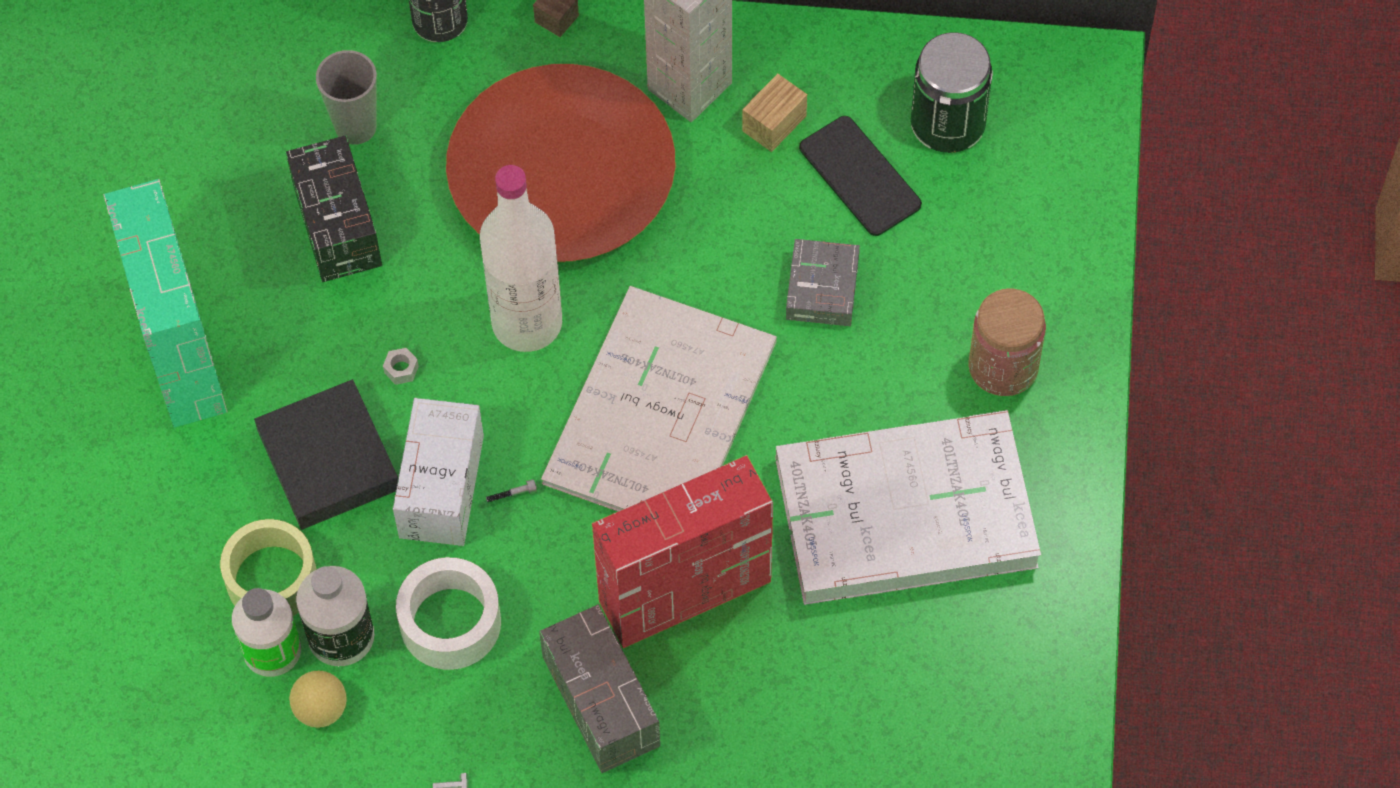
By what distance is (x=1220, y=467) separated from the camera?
14.722 ft

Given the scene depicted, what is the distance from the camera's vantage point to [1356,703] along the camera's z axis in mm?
4335

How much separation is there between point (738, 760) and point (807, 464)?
32.4 centimetres

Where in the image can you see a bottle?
[520, 267]

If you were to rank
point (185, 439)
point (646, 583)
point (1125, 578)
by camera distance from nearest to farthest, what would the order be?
point (646, 583) < point (185, 439) < point (1125, 578)

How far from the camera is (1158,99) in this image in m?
4.746

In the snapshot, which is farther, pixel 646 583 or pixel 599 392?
pixel 599 392

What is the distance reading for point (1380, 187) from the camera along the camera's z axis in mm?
4678

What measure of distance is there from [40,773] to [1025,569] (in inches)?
40.30

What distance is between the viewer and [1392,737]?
431.3 cm

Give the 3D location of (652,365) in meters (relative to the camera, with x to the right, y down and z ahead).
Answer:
(-0.050, -0.030, 3.586)

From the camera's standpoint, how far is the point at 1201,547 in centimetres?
443.5

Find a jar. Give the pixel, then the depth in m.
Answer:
(1007,342), 3.480 m

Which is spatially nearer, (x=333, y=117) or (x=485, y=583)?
(x=485, y=583)

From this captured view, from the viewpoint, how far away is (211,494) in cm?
353.6

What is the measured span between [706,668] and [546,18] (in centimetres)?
79.2

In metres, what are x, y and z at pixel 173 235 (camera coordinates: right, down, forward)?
(-0.535, -0.161, 3.435)

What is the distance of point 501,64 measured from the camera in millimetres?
3772

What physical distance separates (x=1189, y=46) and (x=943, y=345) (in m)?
1.329
